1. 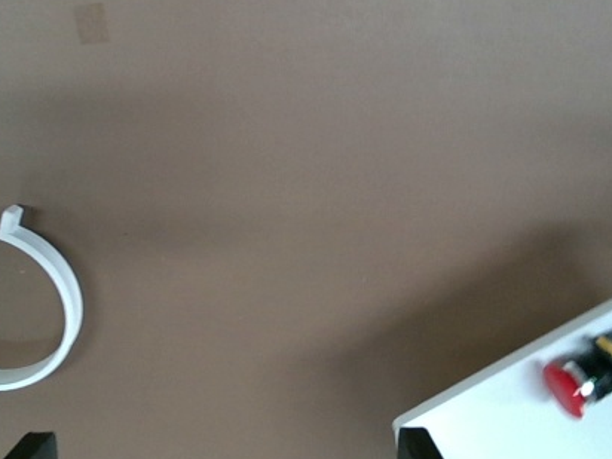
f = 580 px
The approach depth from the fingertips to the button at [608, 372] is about 23 centimetres.
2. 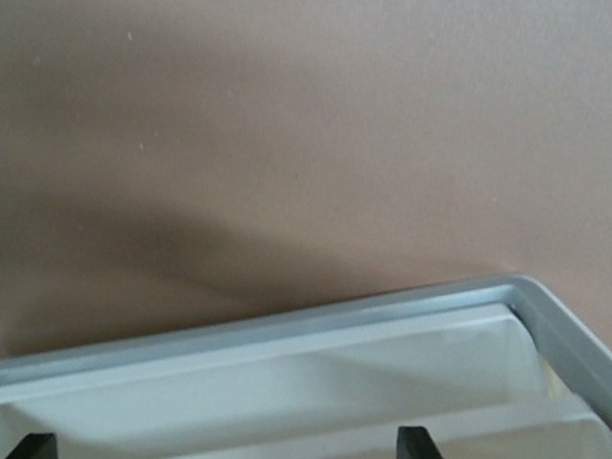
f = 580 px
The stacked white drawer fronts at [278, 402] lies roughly 10 centimetres from the fingertips.
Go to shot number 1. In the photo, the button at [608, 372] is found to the right of the gripper.
